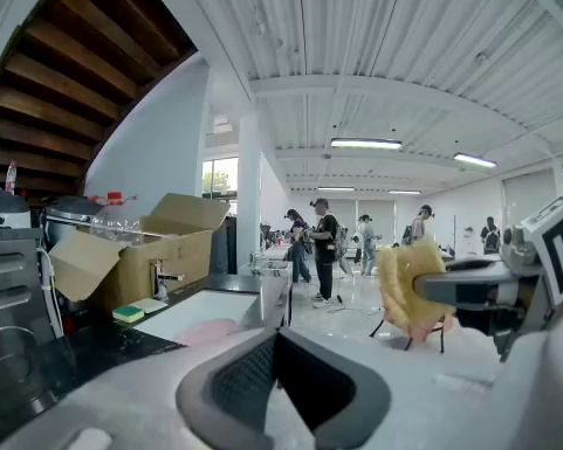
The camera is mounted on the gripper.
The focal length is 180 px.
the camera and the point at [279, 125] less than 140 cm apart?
no
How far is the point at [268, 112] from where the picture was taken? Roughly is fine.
approx. 235 cm
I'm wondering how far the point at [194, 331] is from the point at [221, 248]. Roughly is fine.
approx. 116 cm
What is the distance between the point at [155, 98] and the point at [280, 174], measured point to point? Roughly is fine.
approx. 282 cm
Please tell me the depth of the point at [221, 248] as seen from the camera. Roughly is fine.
approx. 171 cm
